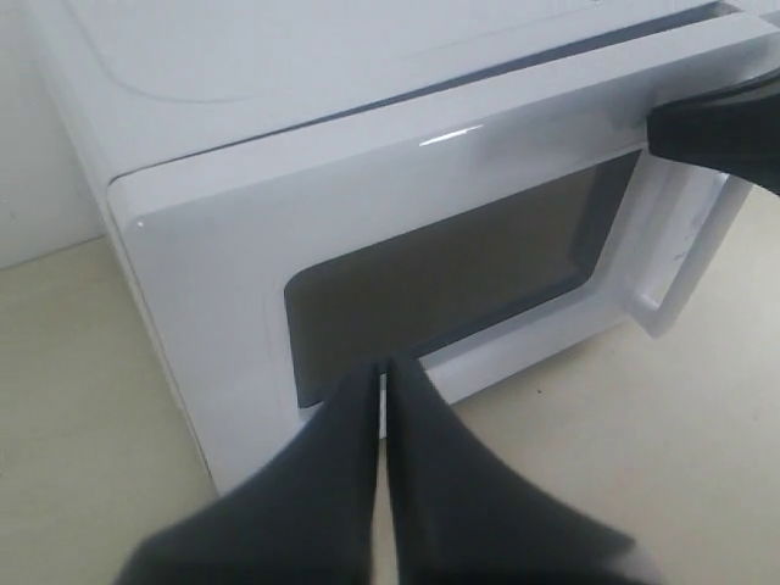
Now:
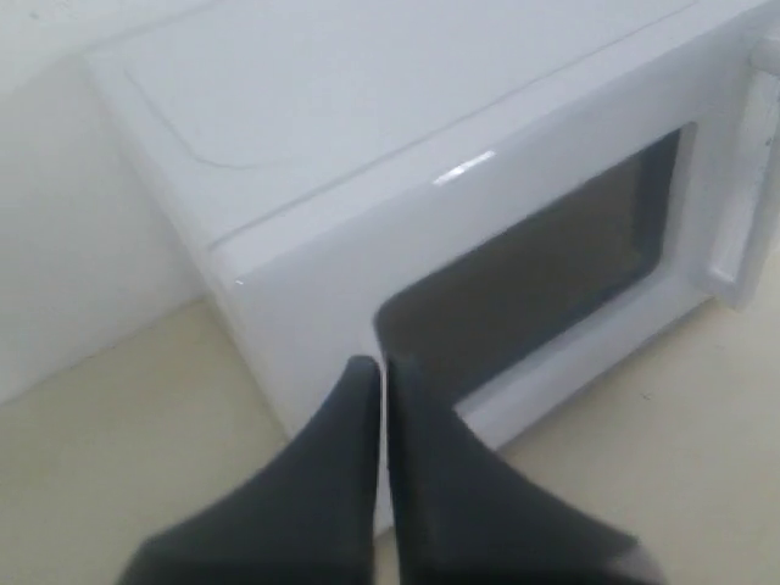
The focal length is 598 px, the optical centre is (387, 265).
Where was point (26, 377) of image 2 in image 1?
out of view
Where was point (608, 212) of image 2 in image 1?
[554, 219]
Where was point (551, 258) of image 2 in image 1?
[488, 257]
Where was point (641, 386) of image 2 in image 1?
[549, 398]
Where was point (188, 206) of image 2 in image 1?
[93, 127]
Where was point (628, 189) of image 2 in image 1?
[577, 199]
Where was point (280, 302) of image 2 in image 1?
[186, 257]
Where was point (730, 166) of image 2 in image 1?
[677, 193]
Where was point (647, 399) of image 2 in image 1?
[553, 411]
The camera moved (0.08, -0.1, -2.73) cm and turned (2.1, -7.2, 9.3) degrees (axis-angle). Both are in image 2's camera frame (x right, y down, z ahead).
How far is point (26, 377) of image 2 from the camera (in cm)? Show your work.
Same point in image 1: out of view, so can't triangulate
Estimated depth ≈ 55.9 cm
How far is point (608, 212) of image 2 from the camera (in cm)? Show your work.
Same point in image 1: (554, 219)
Lens distortion: small
Without the rotation = (554, 219) rotated by (-2.1, 7.2, -9.3) degrees = (629, 206)
Disparity in x = 629 - 608 = 21 px
Pixels from centre = 629 - 387 = 242 px
Depth = (focal length × move right - pixels from centre × move ahead) / disparity = (598 × 0.08 - 242 × (-2.73)) / 21 = (47.84 - (-660.66)) / 21 = 708.5 / 21 = 33.7 cm
